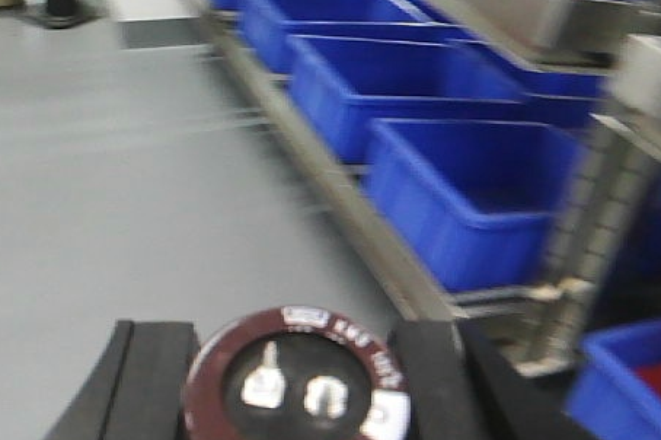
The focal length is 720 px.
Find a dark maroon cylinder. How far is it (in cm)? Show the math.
Location: (293, 411)
Edge pixels: (184, 428), (408, 428)
Span in pixels = 408 - 184 = 224 px
True span ~ 3.0 cm
Distance = focal length * true span / span in pixels = 720 * 3.0 / 224 = 9.6 cm
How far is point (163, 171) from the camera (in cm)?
204.6
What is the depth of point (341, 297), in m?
1.674
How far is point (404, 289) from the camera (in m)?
1.275
